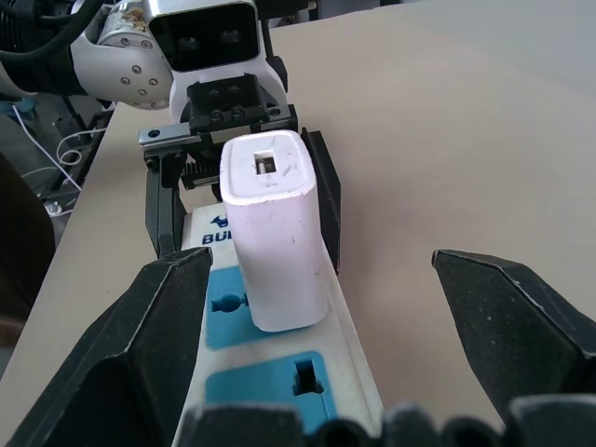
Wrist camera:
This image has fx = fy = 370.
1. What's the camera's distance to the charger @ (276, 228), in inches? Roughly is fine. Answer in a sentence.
Measured from the camera, the charger @ (276, 228) is 4 in away.
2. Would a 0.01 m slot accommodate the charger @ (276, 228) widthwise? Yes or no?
No.
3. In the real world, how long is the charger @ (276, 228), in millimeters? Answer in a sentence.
The longest measurement of the charger @ (276, 228) is around 60 mm.
